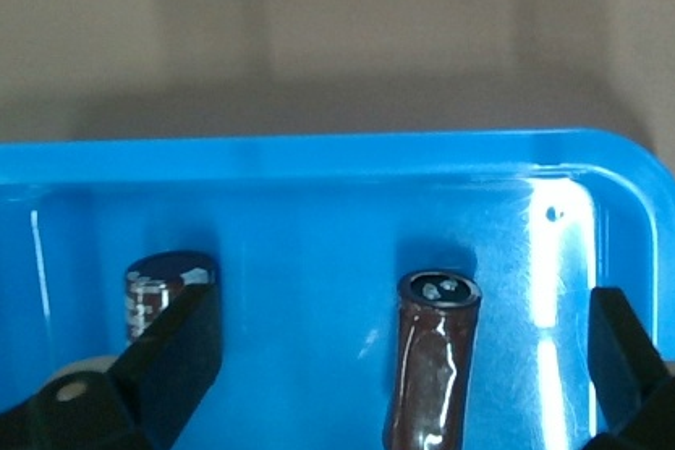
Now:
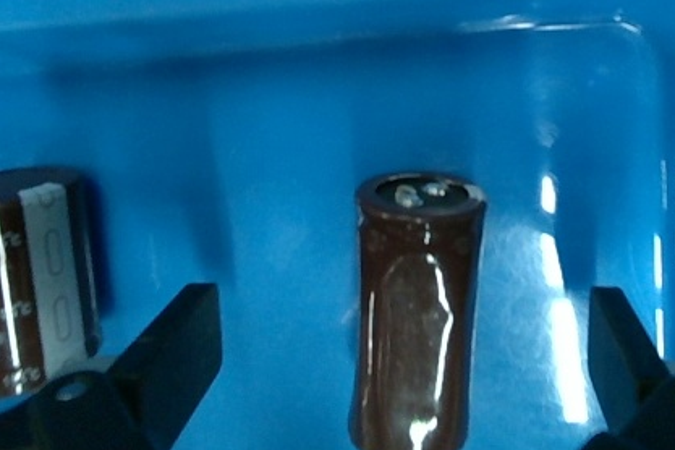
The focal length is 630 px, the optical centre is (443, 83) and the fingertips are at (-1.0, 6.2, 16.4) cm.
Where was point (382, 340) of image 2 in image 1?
[410, 383]
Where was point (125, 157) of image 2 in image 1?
[238, 246]
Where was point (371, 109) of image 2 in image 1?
[408, 226]
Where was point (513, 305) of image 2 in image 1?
[497, 362]
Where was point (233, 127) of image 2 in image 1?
[315, 231]
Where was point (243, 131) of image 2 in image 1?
[321, 234]
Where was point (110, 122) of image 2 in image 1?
[232, 223]
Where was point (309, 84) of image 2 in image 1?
[368, 207]
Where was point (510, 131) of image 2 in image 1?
[499, 246]
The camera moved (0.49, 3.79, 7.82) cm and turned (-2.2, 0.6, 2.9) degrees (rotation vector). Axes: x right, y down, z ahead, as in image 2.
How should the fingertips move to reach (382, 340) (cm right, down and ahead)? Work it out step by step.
In image 1: (410, 383)
Lens distortion: small
With the camera's turn undone = (410, 383) rotated by (2.2, -0.6, -2.9) degrees = (418, 355)
Disparity in x = 418 − 382 = 36 px
Pixels from centre = 418 − 443 = -25 px
Depth = (focal length × move right − pixels from centre × move ahead) / disparity = (630 × 0.49 − (-25) × 7.82) / 36 = (308.7 − (-195.5)) / 36 = 504.2 / 36 = 14.0 cm
Right of the camera = (x − centre x) × depth / focal length = (382 − 443) × 14.0 / 630 = -1.4 cm
Down from the camera = (y − centre y) × depth / focal length = (340 − 83) × 14.0 / 630 = 5.7 cm
From the fingertips = (right, down, depth) − fingertips = (-1.4, 5.7, 14.0) − (-1.0, 6.2, 16.4) = (-0.4, -0.5, -2.4) cm
If I closed now, would that point be between the fingertips? yes
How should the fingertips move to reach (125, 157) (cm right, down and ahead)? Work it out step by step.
In image 1: (238, 246)
Lens distortion: small
With the camera's turn undone = (238, 246) rotated by (2.2, -0.6, -2.9) degrees = (241, 231)
Disparity in x = 241 − 125 = 116 px
Pixels from centre = 241 − 443 = -202 px
Depth = (focal length × move right − pixels from centre × move ahead) / disparity = (630 × 0.49 − (-202) × 7.82) / 116 = (308.7 − (-1579.64)) / 116 = 1888.34 / 116 = 16.3 cm
Right of the camera = (x − centre x) × depth / focal length = (125 − 443) × 16.3 / 630 = -8.2 cm
Down from the camera = (y − centre y) × depth / focal length = (157 − 83) × 16.3 / 630 = 1.9 cm
From the fingertips = (right, down, depth) − fingertips = (-8.2, 1.9, 16.3) − (-1.0, 6.2, 16.4) = (-7.2, -4.3, -0.1) cm
If I closed now, would that point be between the fingertips? no
